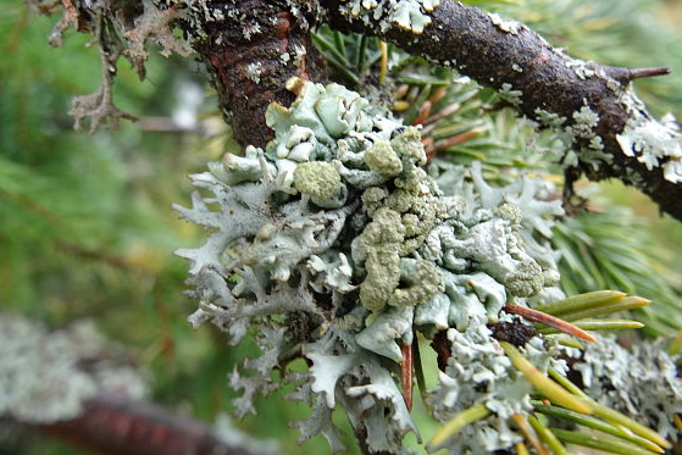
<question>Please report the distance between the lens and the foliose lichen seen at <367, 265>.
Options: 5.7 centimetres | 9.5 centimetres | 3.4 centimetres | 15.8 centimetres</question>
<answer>9.5 centimetres</answer>
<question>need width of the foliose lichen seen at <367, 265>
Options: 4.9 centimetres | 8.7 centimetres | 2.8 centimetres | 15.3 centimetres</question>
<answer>4.9 centimetres</answer>
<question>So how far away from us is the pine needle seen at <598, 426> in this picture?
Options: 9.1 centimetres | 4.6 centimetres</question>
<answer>9.1 centimetres</answer>
